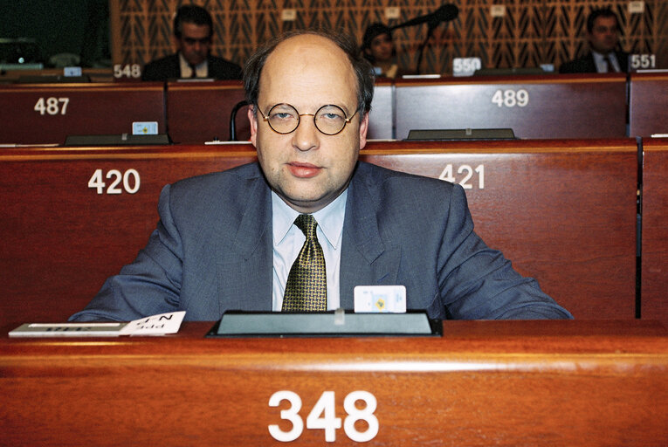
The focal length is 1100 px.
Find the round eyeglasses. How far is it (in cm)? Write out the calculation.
Pixel: (292, 117)
Endpoints: (262, 117), (350, 120)
Size in the image = √((350 - 262)² + (120 - 117)²) = 88 px
True size ≈ 14.1 cm
Depth = focal length · true size / size in the image = 1100 · 14.1 / 88 = 176.2 cm
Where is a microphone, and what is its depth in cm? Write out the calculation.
Pixel: (433, 17)
Endpoints: (391, 28), (458, 10)
Size in the image = √((458 - 391)² + (28 - 10)²) = 69 px
True size ≈ 20.7 cm
Depth = focal length · true size / size in the image = 1100 · 20.7 / 69 = 330.0 cm
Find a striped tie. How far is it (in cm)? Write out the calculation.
Pixel: (306, 273)
Endpoints: (305, 311), (310, 215)
Size in the image = √((310 - 305)² + (311 - 215)²) = 96 px
True size ≈ 15.4 cm
Depth = focal length · true size / size in the image = 1100 · 15.4 / 96 = 176.5 cm
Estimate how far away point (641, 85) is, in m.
2.911
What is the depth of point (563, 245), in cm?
205.8
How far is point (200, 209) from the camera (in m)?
1.820
